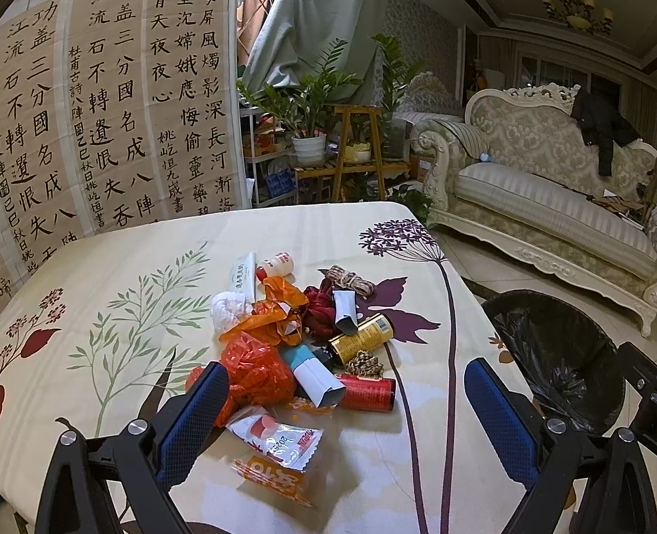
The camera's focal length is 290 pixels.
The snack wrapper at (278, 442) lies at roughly 5.5 in from the camera.
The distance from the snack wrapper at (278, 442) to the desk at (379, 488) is 2.8 in.
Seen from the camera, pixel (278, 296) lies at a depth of 8.9 in.
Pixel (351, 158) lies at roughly 49.8 in from the camera.
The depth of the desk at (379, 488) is 5.4 in.
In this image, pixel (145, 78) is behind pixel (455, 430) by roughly 19.5 in.
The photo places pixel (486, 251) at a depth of 61.6 in.
